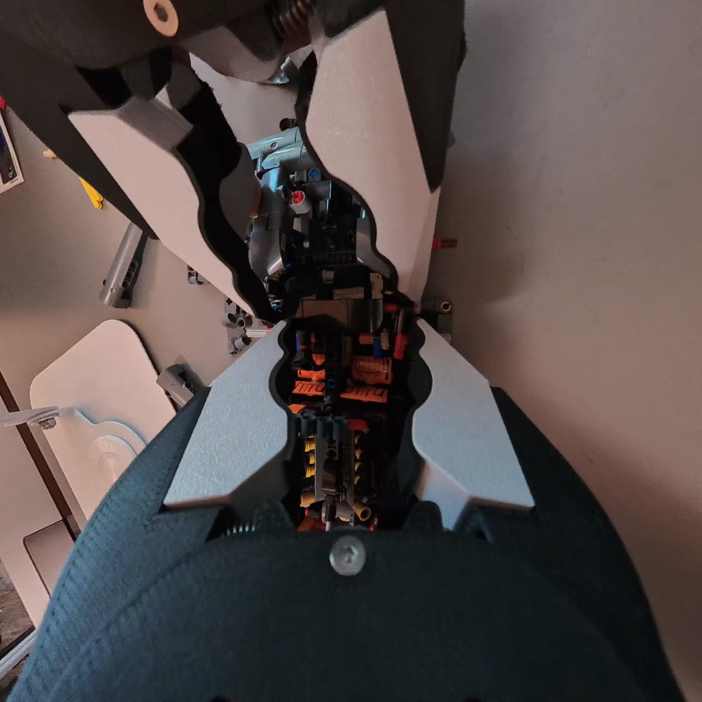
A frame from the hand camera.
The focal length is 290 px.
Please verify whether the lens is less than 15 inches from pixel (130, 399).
Yes.

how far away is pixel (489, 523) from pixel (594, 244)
Around 5.9 inches.

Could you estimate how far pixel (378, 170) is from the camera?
Around 3.2 inches.

